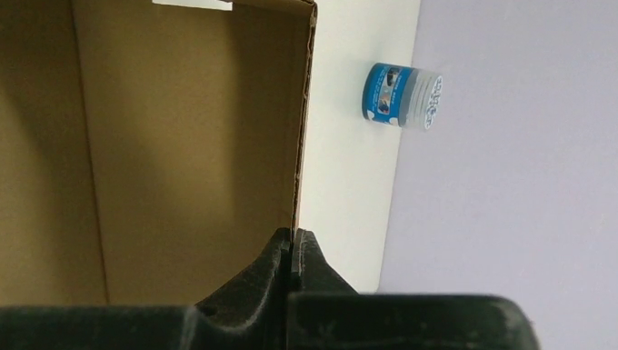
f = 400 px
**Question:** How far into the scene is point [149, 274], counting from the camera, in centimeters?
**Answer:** 20.1 centimeters

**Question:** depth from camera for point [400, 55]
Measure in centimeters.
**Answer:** 50.5 centimeters

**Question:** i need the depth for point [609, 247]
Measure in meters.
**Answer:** 0.529 meters

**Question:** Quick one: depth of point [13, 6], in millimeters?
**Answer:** 146 millimeters

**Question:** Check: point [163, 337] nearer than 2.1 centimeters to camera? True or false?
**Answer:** false

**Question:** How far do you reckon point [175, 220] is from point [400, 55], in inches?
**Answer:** 15.8 inches

